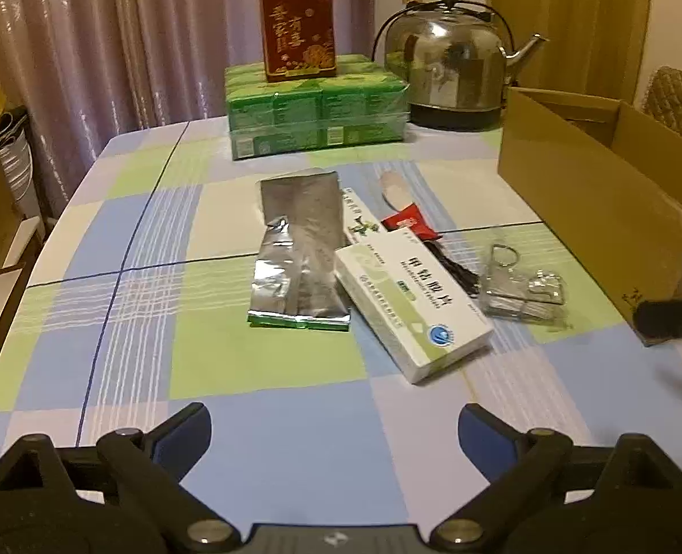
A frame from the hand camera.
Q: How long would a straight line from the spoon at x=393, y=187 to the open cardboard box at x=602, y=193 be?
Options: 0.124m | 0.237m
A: 0.237m
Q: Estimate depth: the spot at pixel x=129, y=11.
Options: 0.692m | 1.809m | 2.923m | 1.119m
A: 1.119m
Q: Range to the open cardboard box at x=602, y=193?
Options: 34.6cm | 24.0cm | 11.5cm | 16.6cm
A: 34.6cm
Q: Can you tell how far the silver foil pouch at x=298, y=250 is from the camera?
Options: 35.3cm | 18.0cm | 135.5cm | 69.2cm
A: 35.3cm
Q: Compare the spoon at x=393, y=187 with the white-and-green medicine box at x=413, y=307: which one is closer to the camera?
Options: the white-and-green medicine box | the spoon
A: the white-and-green medicine box
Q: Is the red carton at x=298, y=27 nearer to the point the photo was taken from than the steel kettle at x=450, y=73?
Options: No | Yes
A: Yes
